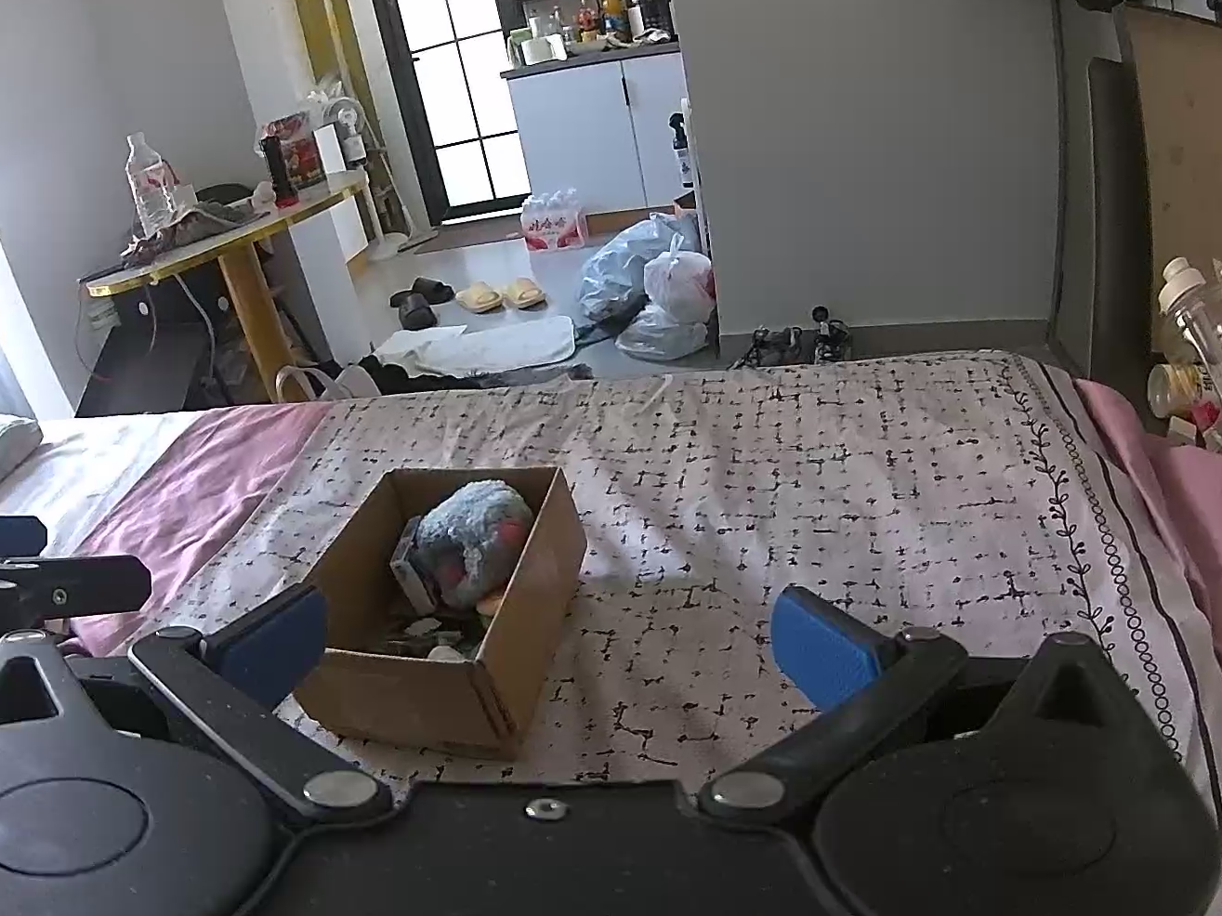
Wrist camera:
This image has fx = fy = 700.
> Down or up: in the picture, where is the plush toy compared with the box at pixel [478, 705]?
Up.
> Is the box at pixel [478, 705] narrow enough to grasp if the fingers open to 10 cm? Answer yes or no.
No.
